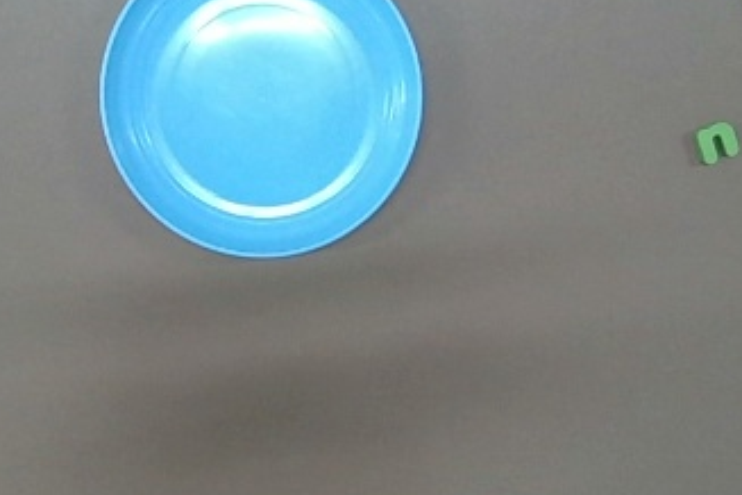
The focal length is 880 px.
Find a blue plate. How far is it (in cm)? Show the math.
Location: (262, 73)
Endpoints: (100, 95), (420, 95)
Apparent size = 420 - 100 = 320 px
True size ≈ 19.7 cm
Depth = focal length * true size / apparent size = 880 * 19.7 / 320 = 54.2 cm
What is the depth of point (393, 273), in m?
0.58
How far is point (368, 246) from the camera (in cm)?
57.9
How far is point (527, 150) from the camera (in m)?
0.57
